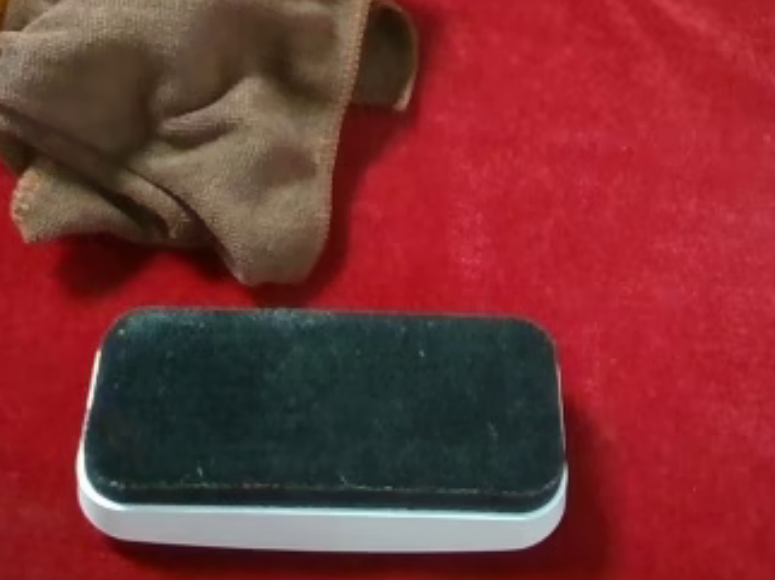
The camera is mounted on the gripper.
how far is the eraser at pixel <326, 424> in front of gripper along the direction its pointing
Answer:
0.190m.
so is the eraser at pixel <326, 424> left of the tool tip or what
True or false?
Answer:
True.
